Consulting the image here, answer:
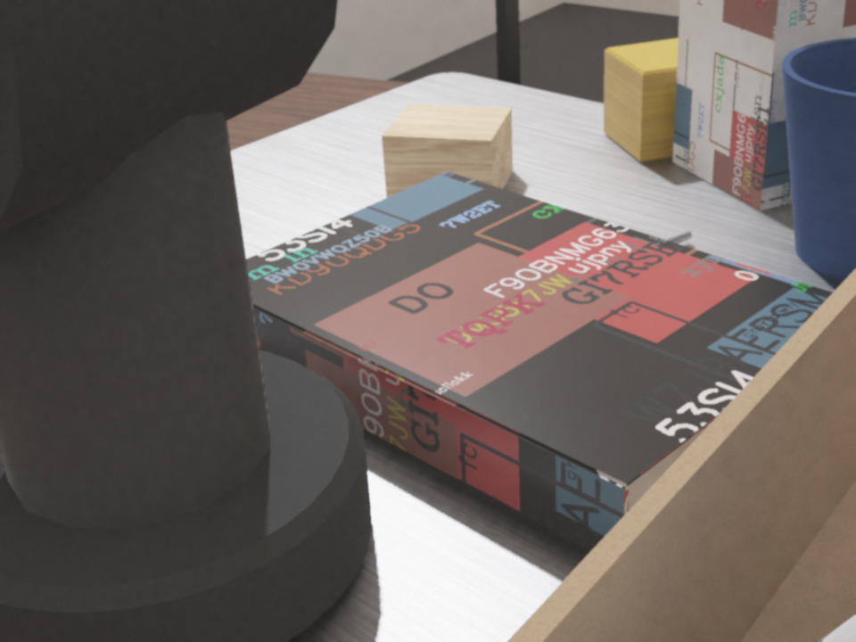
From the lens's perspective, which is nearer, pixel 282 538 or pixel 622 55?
pixel 282 538

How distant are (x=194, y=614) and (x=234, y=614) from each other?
0.010 m

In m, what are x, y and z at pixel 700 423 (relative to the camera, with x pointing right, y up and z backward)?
(0.077, -0.029, -0.335)

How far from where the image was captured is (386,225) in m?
0.466

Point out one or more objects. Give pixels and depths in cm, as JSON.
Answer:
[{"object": "block", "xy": [448, 145], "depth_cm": 53.8}]

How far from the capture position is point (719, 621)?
0.275m

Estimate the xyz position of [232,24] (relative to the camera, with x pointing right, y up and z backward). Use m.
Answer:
(-0.042, 0.064, -0.256)

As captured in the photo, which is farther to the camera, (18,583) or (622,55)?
(622,55)

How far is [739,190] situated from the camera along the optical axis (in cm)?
53.4

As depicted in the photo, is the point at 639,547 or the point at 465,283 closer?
the point at 639,547

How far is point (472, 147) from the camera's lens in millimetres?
535

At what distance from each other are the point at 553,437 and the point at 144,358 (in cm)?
11.8

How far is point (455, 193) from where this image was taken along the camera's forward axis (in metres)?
0.490

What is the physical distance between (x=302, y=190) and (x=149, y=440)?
303 mm

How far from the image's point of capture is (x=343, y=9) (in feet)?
11.591

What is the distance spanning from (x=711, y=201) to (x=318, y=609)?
306 millimetres

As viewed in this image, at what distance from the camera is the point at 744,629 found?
0.294m

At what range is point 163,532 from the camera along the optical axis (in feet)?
0.964
